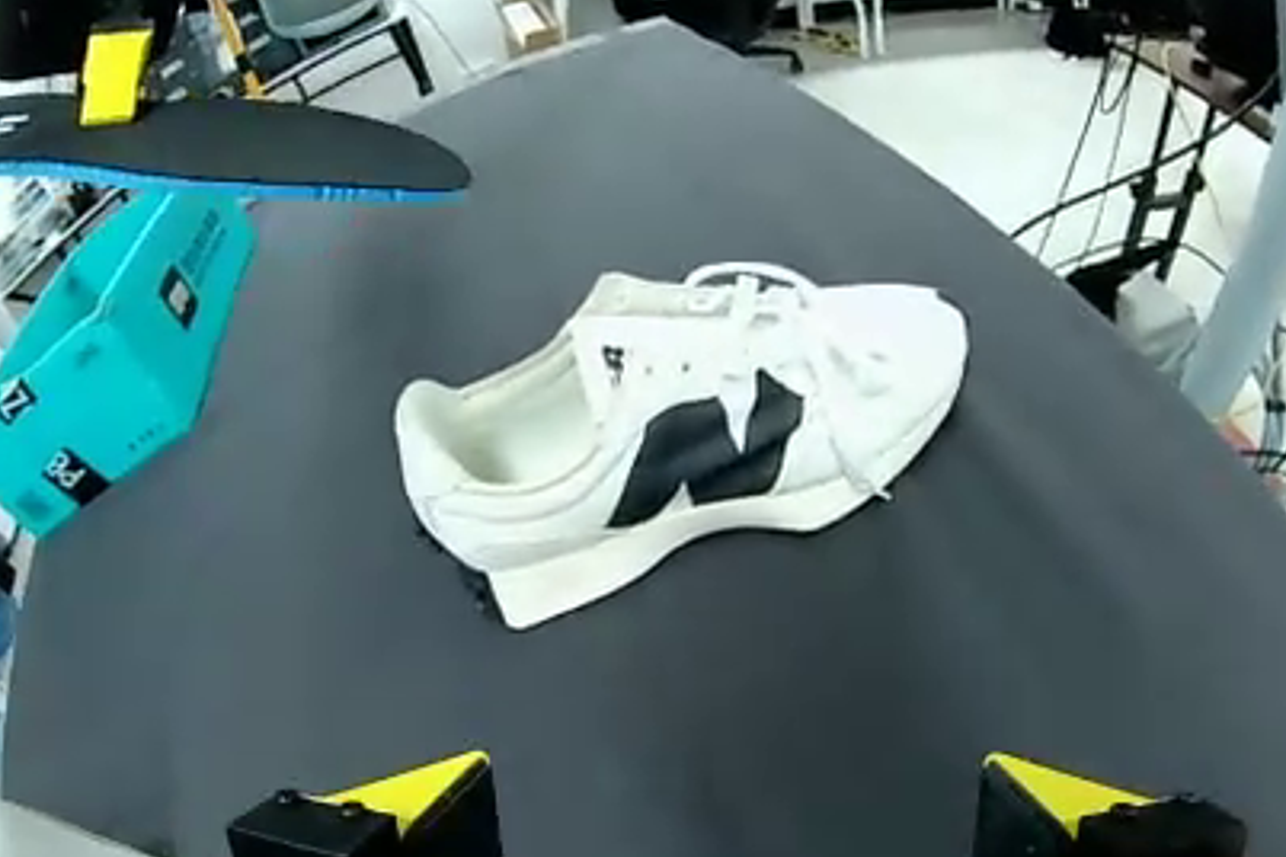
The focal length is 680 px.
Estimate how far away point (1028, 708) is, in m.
0.268
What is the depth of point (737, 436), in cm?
29.0
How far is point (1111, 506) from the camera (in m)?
0.317
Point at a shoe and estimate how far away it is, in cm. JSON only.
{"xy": [734, 398], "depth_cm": 28.5}
